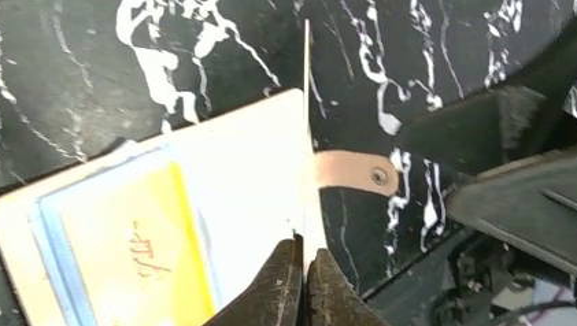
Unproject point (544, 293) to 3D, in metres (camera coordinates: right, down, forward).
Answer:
(0.249, 0.127, 0.560)

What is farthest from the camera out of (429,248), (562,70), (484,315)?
(484,315)

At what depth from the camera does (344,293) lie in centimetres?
10.3

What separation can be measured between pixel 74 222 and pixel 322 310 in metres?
0.168

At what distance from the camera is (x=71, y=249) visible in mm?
239

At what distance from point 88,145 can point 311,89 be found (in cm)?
12.6

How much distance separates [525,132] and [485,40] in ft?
0.516

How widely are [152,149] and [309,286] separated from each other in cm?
16.7

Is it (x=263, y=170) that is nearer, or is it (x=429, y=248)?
(x=263, y=170)

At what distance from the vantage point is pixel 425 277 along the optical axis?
1.424ft

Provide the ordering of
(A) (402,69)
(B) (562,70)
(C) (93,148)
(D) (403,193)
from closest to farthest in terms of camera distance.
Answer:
(C) (93,148) < (B) (562,70) < (A) (402,69) < (D) (403,193)

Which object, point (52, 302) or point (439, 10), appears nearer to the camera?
point (52, 302)

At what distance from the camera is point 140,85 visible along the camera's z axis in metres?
0.257

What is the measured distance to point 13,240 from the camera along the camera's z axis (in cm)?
22.7

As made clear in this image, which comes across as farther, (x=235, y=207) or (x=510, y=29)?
(x=510, y=29)

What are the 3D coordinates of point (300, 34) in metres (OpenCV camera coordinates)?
(0.007, -0.067, 0.311)

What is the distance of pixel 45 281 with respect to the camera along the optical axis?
236mm

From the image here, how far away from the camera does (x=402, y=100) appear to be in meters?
0.376

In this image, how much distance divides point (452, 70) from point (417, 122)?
0.448 feet

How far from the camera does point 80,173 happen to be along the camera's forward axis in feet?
0.800

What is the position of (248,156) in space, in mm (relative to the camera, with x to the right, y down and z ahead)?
(-19, -3, 293)

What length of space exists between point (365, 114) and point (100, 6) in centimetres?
17.1

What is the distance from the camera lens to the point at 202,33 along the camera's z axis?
0.894 ft
